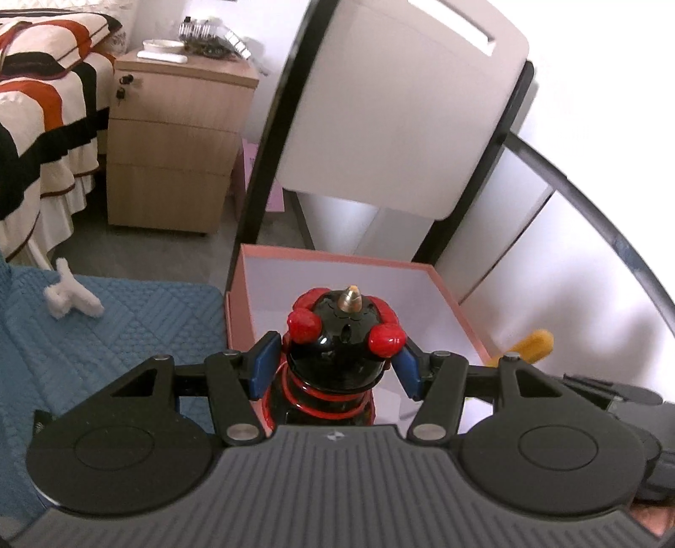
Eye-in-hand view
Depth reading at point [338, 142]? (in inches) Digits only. 13.7
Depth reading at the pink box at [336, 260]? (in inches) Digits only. 16.7
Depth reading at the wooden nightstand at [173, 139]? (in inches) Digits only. 29.7
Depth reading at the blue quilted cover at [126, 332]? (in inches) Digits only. 12.9
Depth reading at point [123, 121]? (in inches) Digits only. 25.8
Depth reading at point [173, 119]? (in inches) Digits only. 28.1
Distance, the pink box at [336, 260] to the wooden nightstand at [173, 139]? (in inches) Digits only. 25.9
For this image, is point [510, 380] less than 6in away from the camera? Yes
